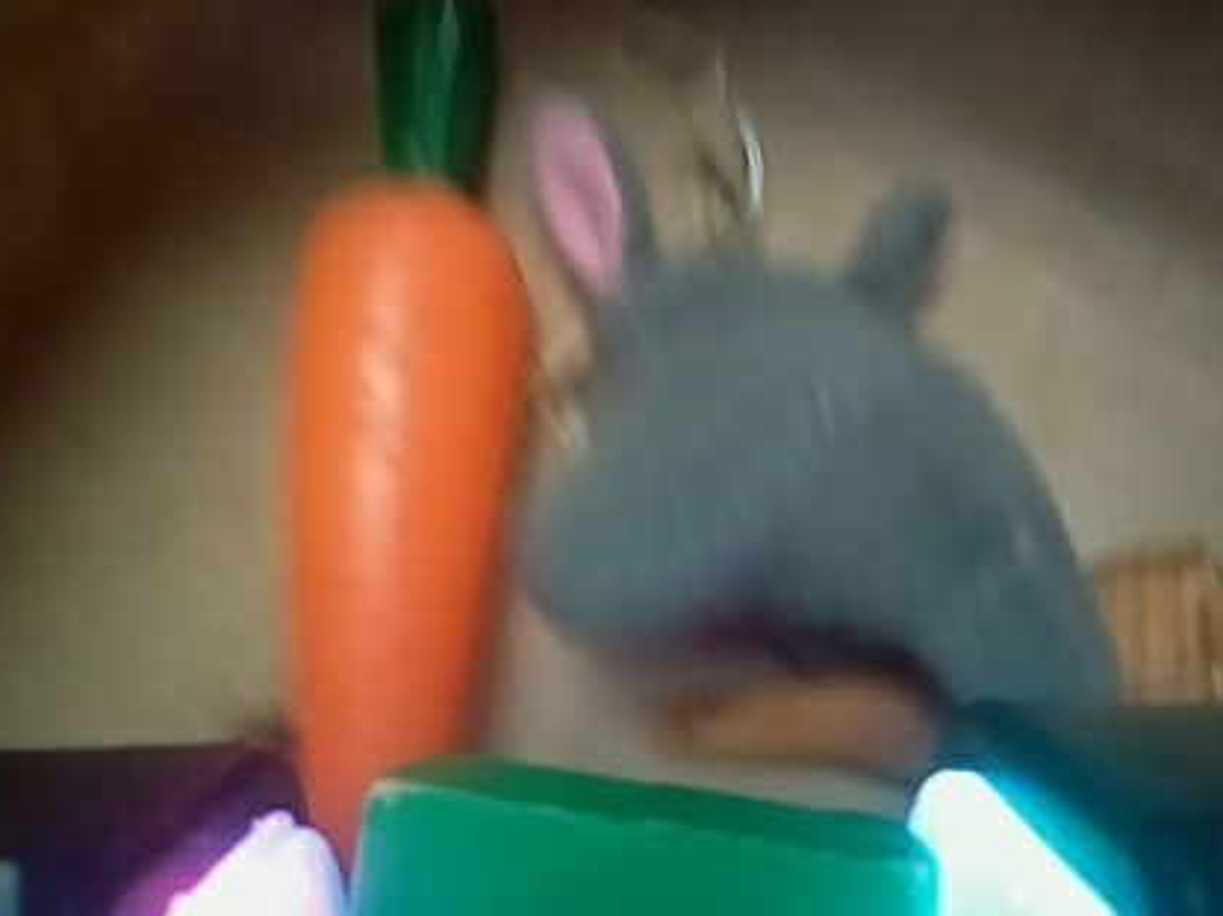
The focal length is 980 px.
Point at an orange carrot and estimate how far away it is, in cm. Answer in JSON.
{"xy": [405, 478], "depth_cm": 11.1}
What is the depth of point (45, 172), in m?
0.16
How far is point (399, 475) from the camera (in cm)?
11.1
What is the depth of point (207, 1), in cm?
15.7
